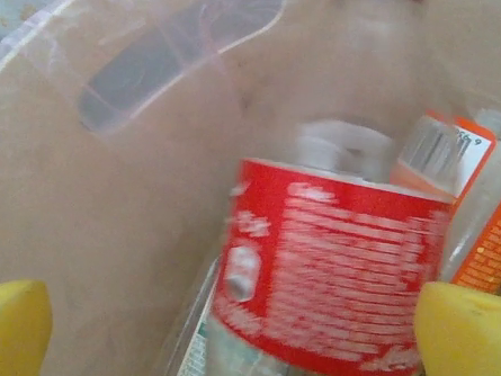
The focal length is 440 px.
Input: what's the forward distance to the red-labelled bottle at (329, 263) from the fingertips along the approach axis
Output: 0.7 in
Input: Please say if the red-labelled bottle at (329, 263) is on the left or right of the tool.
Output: right
